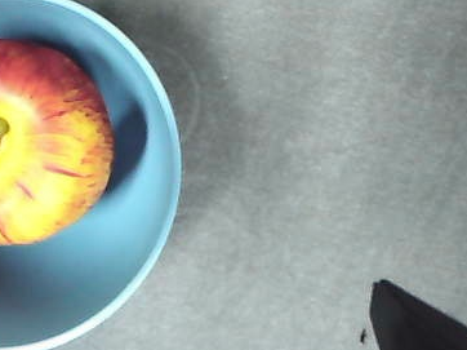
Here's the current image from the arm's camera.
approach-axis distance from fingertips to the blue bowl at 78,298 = 0.068m
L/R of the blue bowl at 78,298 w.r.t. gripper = left
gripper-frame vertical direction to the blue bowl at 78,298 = down
